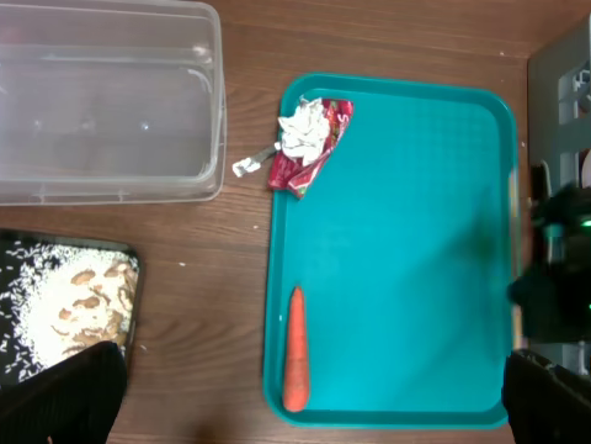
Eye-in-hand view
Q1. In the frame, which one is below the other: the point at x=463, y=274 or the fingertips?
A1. The fingertips.

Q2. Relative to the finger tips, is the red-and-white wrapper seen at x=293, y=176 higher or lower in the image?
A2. Higher.

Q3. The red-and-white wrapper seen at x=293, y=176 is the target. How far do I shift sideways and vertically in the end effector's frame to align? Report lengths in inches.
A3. Left by 1.0 in, down by 3.2 in.

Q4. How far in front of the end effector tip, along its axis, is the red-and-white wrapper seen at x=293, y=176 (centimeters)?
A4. 36.4 cm.

